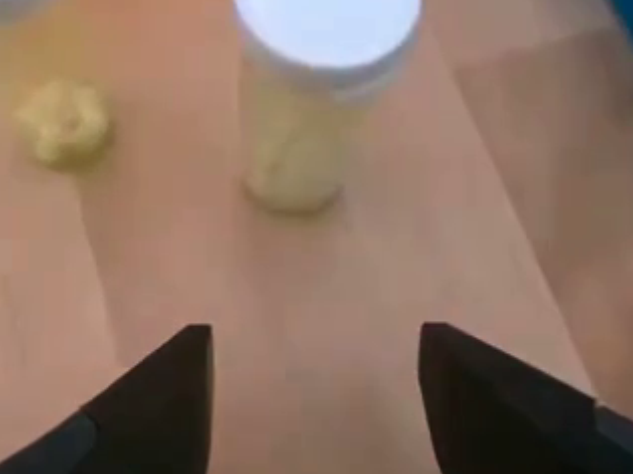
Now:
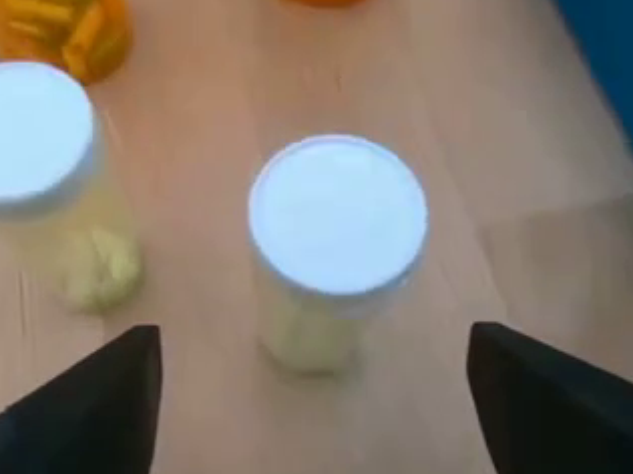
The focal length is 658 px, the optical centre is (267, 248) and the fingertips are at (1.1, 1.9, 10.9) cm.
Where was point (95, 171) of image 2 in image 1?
out of view
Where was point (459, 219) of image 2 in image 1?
[435, 60]
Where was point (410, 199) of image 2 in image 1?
out of view
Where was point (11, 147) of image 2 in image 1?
out of view
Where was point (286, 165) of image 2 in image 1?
out of view
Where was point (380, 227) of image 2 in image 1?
[376, 2]
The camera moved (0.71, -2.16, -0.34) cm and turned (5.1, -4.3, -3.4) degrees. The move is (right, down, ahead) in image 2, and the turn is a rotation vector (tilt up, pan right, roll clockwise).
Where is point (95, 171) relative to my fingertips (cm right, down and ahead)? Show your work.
Same point in image 1: out of view, so can't triangulate
Depth ≈ 10.4 cm
Right of the camera = (x - centre x) × depth / focal length = (95 - 267) × 10.4 / 658 = -2.7 cm
Down from the camera = (y - centre y) × depth / focal length = (171 - 248) × 10.4 / 658 = -1.2 cm
From the fingertips = (right, down, depth) - fingertips = (-2.7, -1.2, 10.4) - (1.1, 1.9, 10.9) = (-3.8, -3.1, -0.5) cm
Would the fingertips close on that exact spot? no
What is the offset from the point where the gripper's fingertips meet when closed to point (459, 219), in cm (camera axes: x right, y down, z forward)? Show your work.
Same point in image 1: (435, 60)
Lens distortion: small
Corrected for the turn = (435, 60) rotated by (-5.1, 4.3, 3.4) degrees = (494, 130)
Disparity in y = 130 - 219 = -89 px
Pixels from centre = 130 - 248 = -118 px
Depth = (focal length × move down - pixels from centre × move ahead) / disparity = (658 × (-2.16) - (-118) × (-0.34)) / (-89) = (-1421.28 - 40.12) / (-89) = -1461.4 / (-89) = 16.4 cm
Right of the camera = (x - centre x) × depth / focal length = (459 - 267) × 16.4 / 658 = 4.8 cm
Down from the camera = (y - centre y) × depth / focal length = (219 - 248) × 16.4 / 658 = -0.7 cm
From the fingertips = (right, down, depth) - fingertips = (4.8, -0.7, 16.4) - (1.1, 1.9, 10.9) = (3.7, -2.6, 5.5) cm
Would the fingertips close on that exact spot? no
